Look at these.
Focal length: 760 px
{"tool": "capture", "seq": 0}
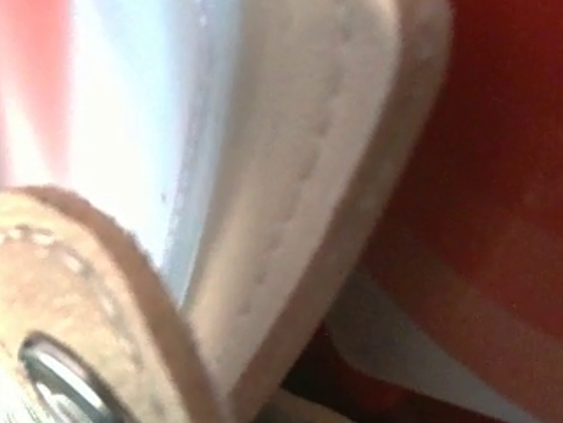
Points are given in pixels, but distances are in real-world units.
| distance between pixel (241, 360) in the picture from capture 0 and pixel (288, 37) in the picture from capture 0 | 3.3 centimetres |
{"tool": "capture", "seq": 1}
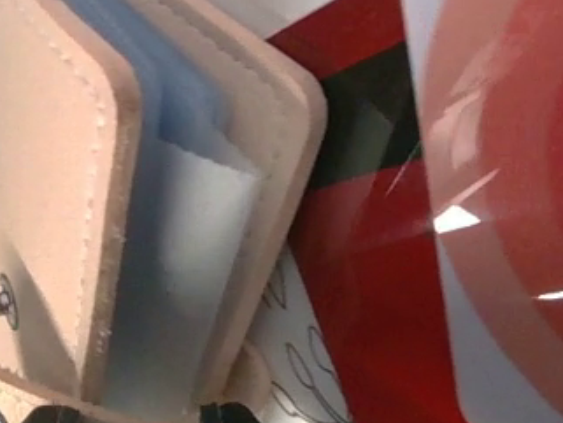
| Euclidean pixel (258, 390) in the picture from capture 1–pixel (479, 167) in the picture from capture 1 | 5.1 centimetres |
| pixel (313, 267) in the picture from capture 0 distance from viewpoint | 6.8 centimetres |
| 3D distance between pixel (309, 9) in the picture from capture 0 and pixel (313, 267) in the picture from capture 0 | 2.3 centimetres |
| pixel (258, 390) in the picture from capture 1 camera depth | 10.7 centimetres |
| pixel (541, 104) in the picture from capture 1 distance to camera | 6.5 centimetres |
